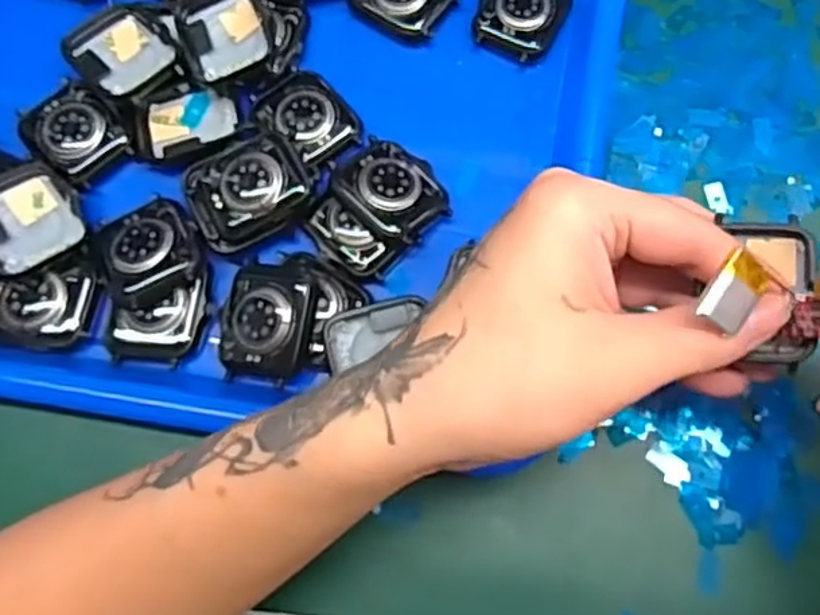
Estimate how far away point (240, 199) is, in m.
0.317
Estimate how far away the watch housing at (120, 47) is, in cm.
33.8
